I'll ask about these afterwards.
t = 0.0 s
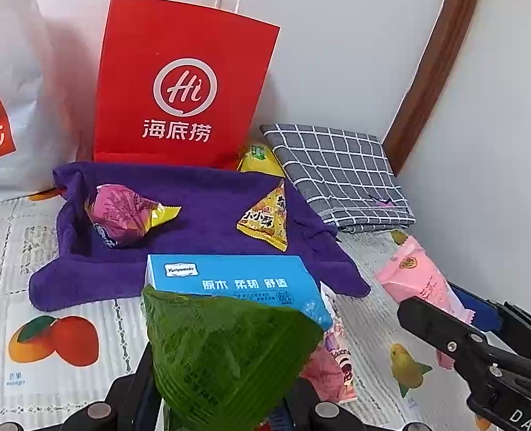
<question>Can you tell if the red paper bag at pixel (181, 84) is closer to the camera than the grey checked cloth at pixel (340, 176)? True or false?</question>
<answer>True</answer>
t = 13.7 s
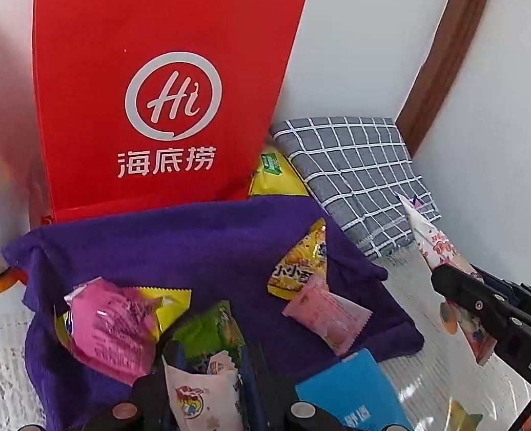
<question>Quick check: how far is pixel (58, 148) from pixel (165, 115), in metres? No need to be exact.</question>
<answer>Best guess: 0.09 meters.</answer>
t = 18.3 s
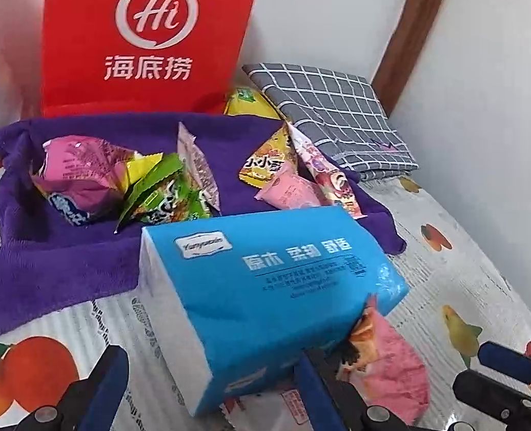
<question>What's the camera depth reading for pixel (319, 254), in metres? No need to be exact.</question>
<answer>Its depth is about 0.18 meters.</answer>
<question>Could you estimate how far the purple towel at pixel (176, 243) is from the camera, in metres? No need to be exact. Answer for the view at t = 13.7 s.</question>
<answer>It's 0.32 meters away.</answer>
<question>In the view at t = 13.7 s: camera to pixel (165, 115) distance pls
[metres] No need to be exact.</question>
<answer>0.25 meters or so.</answer>
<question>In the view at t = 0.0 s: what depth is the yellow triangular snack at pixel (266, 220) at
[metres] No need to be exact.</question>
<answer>0.42 meters.</answer>
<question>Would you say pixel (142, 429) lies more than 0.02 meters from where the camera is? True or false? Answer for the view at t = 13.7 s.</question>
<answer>True</answer>
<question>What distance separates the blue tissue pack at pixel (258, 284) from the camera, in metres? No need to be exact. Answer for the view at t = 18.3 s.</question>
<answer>About 0.14 meters.</answer>
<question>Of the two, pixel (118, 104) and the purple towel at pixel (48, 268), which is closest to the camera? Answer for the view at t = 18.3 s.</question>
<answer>The nearer one is the purple towel at pixel (48, 268).</answer>
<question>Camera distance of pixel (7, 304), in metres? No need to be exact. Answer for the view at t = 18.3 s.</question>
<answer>Estimated at 0.12 meters.</answer>
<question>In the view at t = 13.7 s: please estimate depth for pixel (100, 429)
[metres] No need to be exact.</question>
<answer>That's 0.05 meters.</answer>
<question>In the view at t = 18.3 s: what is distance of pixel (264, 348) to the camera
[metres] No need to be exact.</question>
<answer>That's 0.12 meters.</answer>
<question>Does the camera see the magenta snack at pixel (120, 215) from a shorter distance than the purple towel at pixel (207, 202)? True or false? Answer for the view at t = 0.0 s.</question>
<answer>True</answer>
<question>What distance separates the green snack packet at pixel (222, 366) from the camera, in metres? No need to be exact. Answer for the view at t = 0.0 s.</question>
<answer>Around 0.07 meters.</answer>
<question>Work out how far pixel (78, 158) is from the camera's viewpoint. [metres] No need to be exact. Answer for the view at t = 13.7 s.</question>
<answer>Its depth is about 0.23 meters.</answer>
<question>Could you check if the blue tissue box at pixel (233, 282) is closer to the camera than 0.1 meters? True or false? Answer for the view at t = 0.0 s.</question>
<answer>False</answer>
